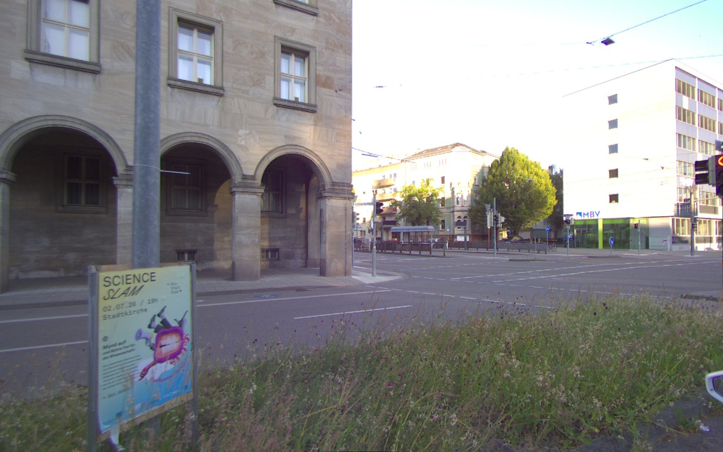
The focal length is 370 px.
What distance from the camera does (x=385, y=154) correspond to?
78.6 m

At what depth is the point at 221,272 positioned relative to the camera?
14923 millimetres

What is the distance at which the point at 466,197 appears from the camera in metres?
63.5

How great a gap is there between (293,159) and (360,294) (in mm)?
9701

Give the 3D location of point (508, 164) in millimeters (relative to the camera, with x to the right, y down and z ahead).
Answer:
(22069, -9416, 56732)

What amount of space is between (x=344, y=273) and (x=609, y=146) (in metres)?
53.9

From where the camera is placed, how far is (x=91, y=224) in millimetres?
14166

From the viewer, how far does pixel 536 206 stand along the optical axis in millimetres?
59763

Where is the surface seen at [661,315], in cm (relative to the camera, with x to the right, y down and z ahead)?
(461, 130, 576)

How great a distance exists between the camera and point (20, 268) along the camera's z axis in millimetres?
13149

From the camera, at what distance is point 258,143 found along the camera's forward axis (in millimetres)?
13979

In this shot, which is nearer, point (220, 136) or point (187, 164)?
point (220, 136)

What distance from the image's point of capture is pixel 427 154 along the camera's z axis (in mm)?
68350

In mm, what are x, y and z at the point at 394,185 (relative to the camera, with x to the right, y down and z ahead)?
(6272, -8723, 77523)

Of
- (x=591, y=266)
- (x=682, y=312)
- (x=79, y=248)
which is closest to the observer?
(x=682, y=312)

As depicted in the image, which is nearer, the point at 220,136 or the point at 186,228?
the point at 220,136

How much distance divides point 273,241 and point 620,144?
52.2m

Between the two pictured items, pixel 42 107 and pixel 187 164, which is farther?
pixel 187 164

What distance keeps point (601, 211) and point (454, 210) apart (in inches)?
833

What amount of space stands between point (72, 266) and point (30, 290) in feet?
11.9

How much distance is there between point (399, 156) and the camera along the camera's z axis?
75858 millimetres

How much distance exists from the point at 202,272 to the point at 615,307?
1371 centimetres

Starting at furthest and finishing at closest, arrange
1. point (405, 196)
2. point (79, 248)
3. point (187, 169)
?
point (405, 196), point (187, 169), point (79, 248)
